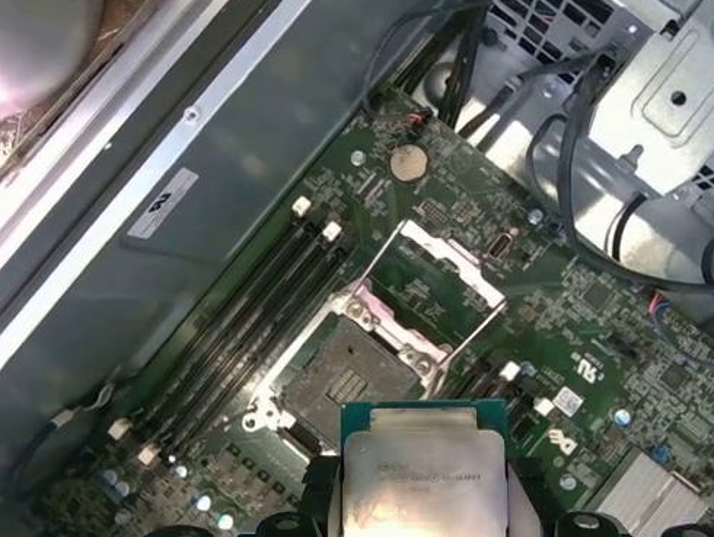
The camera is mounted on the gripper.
the cpu cover at x=471, y=276 distance from lens (mm): 260
the spot at x=612, y=383 distance from the cpu cover at x=471, y=276 (mm): 108
line length the spot at x=569, y=307 to the spot at x=201, y=438 (mm): 207
the spot at x=612, y=383 depth (from camera) (mm): 298
estimated 3D distance, the spot at x=369, y=41 to the spot at x=698, y=60 (mm): 140
the spot at x=201, y=438 farther than the spot at x=590, y=120 by (mm): 87
the spot at x=369, y=41 depth estimate (mm): 262
direct distance the spot at x=24, y=407–the spot at x=590, y=120 (mm): 253
